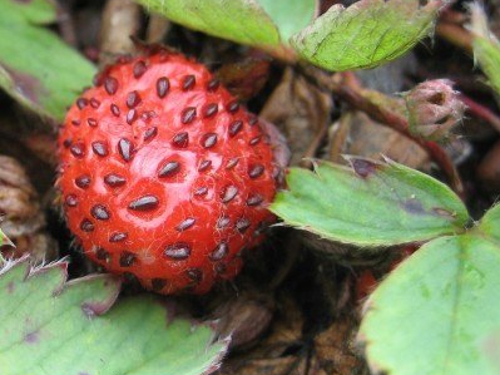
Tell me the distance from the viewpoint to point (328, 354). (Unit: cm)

9.4

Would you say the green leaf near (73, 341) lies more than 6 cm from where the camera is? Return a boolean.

True

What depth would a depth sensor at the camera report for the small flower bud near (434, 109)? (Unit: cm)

8.8

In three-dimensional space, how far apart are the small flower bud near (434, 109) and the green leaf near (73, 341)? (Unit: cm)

2.6

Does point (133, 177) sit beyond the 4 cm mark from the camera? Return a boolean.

True

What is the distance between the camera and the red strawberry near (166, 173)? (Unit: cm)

8.8

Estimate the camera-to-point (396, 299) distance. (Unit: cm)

8.2

